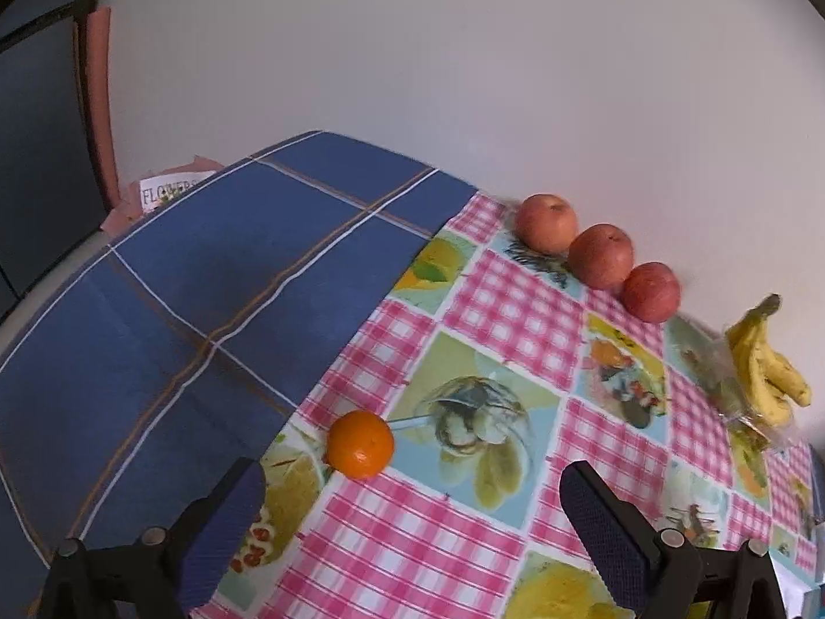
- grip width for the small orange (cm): 3.7
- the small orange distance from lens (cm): 18.4
